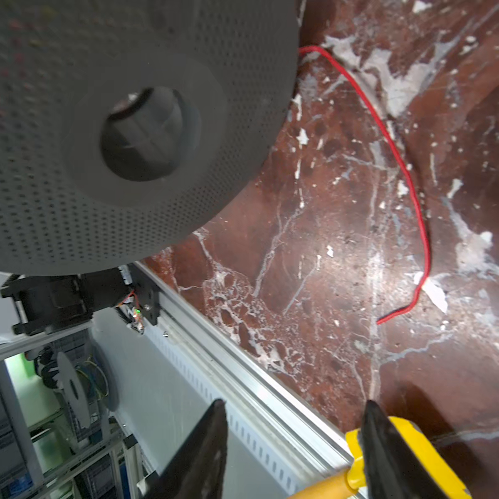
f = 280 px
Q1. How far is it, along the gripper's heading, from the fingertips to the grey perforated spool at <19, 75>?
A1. 1.8 in

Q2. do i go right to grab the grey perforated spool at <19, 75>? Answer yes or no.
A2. No

